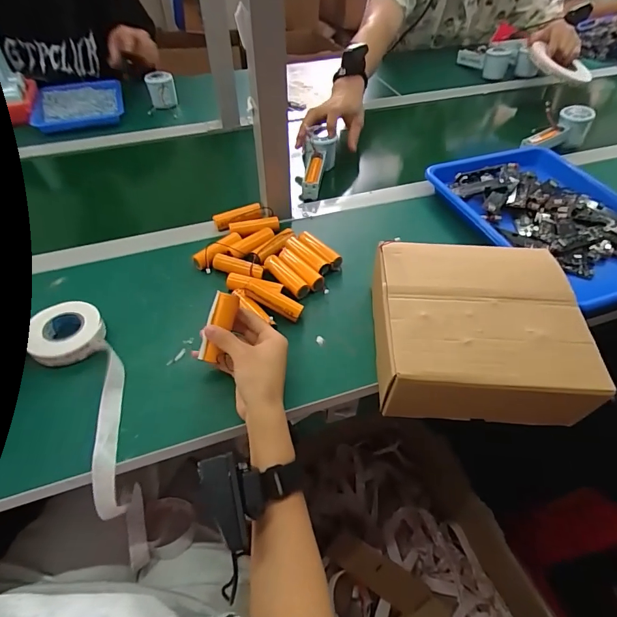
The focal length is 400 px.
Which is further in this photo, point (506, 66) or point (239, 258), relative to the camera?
point (506, 66)

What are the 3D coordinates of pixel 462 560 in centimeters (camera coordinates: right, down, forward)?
(29.3, 47.8, 75.2)

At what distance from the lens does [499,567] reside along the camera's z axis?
686 millimetres

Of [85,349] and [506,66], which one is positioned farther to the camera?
[506,66]

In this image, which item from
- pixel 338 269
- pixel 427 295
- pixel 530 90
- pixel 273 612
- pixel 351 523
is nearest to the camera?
pixel 273 612

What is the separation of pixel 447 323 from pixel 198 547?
40.4 centimetres

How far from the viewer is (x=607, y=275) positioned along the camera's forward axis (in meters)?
0.532

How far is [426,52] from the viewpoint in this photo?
1.149m

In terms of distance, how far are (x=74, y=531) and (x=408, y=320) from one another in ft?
1.616

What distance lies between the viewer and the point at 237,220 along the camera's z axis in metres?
0.575

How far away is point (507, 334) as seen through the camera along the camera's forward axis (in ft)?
1.222

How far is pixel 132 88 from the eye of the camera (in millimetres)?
997

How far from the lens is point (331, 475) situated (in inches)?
33.38

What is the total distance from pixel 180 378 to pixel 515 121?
3.668ft

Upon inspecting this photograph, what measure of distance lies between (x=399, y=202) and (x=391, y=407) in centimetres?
36.9

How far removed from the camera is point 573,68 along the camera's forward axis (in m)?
0.865

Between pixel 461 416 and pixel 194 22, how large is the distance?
2700 mm

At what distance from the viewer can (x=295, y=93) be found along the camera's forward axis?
0.990 meters

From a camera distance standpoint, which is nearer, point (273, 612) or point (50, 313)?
point (273, 612)

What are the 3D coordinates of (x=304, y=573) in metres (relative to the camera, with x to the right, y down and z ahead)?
(-0.003, 0.205, 0.306)

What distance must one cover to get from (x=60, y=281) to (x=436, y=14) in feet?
3.613

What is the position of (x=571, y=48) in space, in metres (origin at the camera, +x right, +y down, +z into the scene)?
(0.568, -0.563, 0.858)

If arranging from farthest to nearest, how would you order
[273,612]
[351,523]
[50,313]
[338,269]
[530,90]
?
[530,90]
[351,523]
[338,269]
[50,313]
[273,612]
